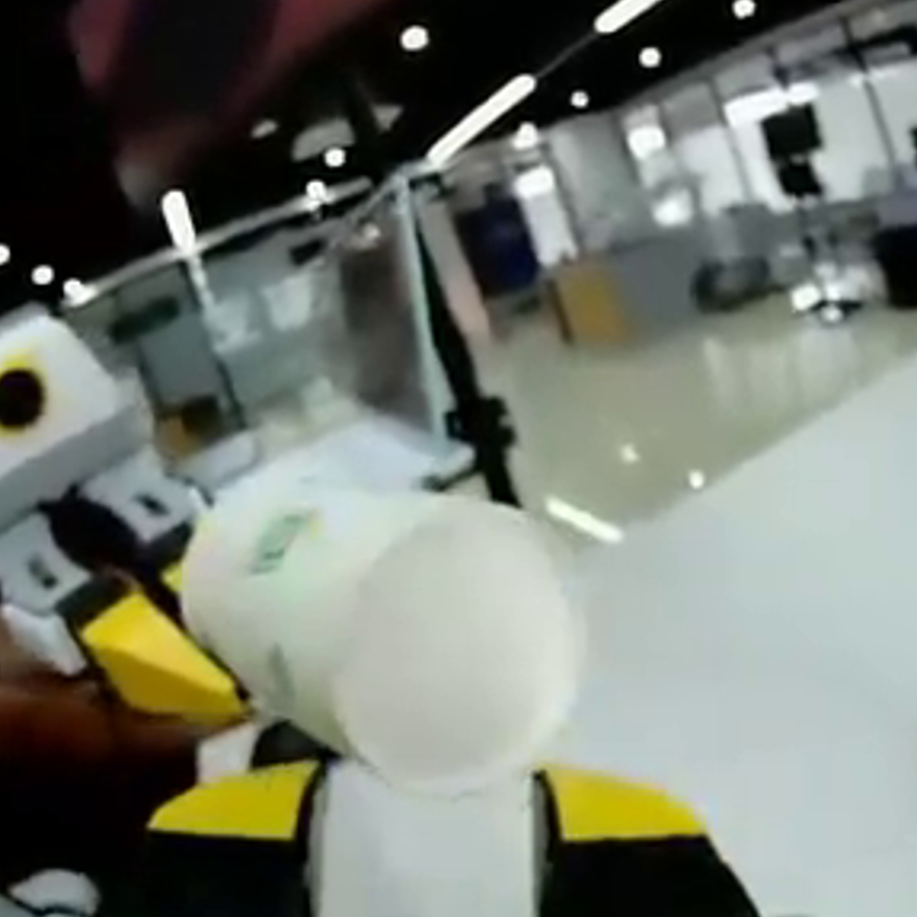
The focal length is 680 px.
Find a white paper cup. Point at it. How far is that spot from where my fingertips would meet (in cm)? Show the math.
Where the fingertips would meet: at (477, 750), depth ≈ 12.8 cm
White paper cup: at (404, 624), depth ≈ 10.6 cm
Ahead = object depth - fingertip depth = 10.6 - 12.8 = -2.2 cm
Right of the fingertips ≈ -1.4 cm
Down from the fingertips ≈ -3.1 cm
Total distance = √(ahead² + right² + down²) = √((-2.2)² + (-1.4)² + (-3.1)²) = 4.1 cm
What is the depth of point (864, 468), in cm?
58.9
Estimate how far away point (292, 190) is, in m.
5.243
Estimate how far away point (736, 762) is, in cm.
34.1
